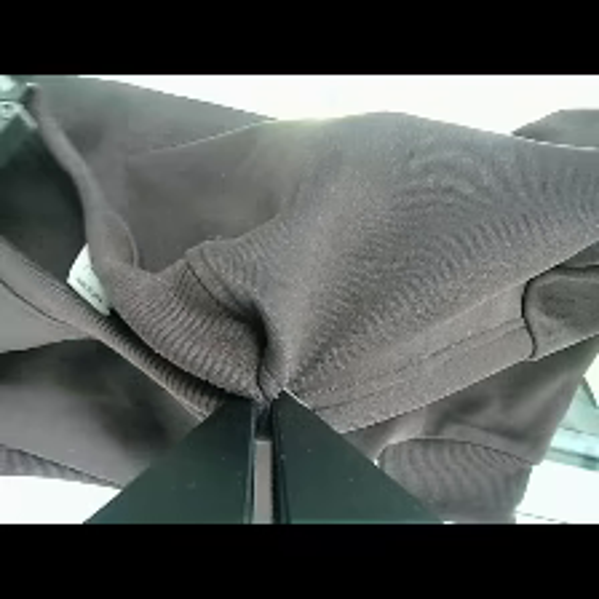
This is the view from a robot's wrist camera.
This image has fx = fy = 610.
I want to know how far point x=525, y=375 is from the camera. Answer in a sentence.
From where the picture was taken, point x=525, y=375 is about 401mm away.
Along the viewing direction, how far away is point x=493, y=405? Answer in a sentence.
Point x=493, y=405 has a depth from the camera of 402mm.
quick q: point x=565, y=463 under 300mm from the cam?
No.
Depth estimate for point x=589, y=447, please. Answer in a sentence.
The z-distance from the camera to point x=589, y=447 is 417mm.
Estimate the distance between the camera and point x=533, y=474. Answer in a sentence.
From the look of it, point x=533, y=474 is 418mm from the camera.
